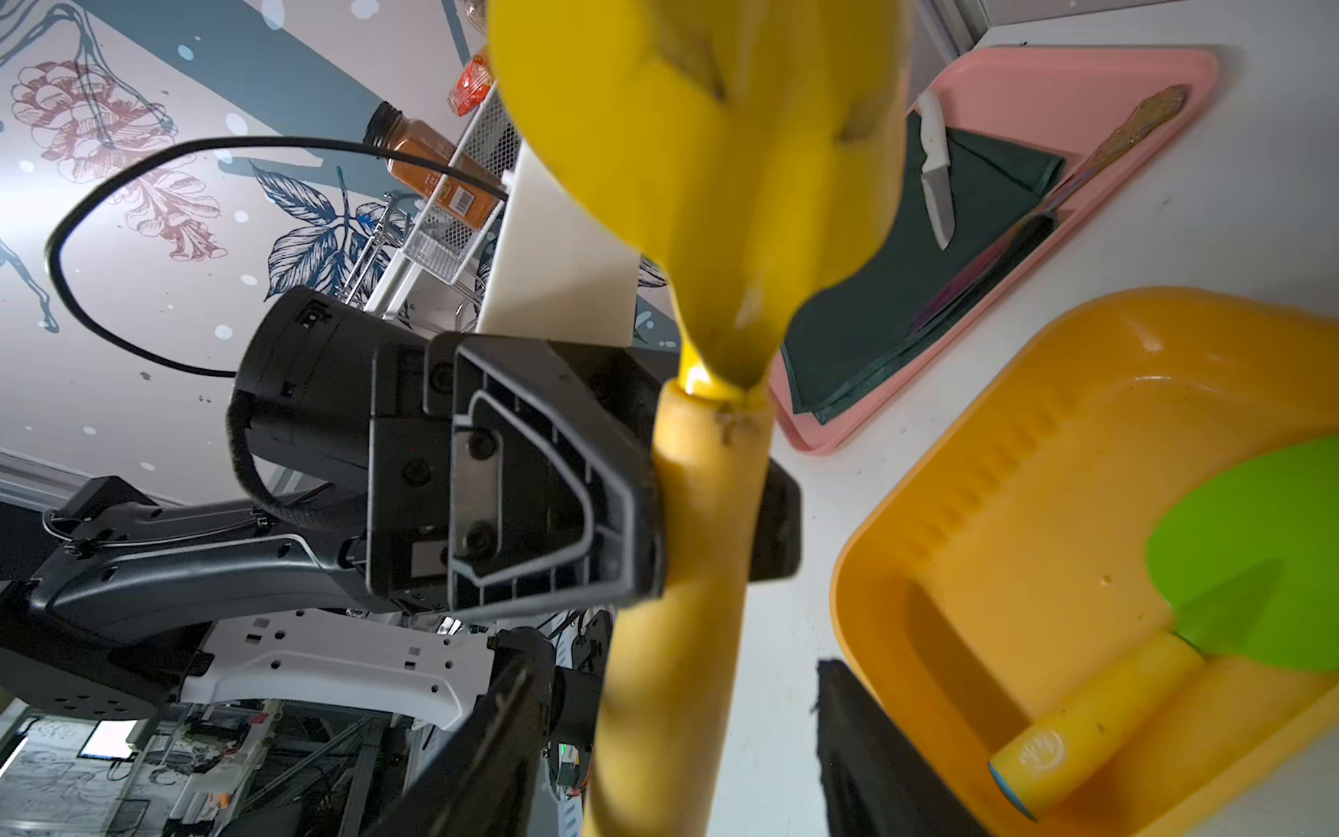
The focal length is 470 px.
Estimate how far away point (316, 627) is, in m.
0.330
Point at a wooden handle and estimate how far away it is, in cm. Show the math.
Location: (1076, 736)
Edges: (1007, 795), (1188, 644)
Apparent size = √((1188 − 1007)² + (795 − 644)²) = 236 px
Actual size ≈ 10.1 cm
Distance = focal length × actual size / apparent size = 470 × 10.1 / 236 = 20.1 cm
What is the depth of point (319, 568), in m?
0.221
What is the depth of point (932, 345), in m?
0.377
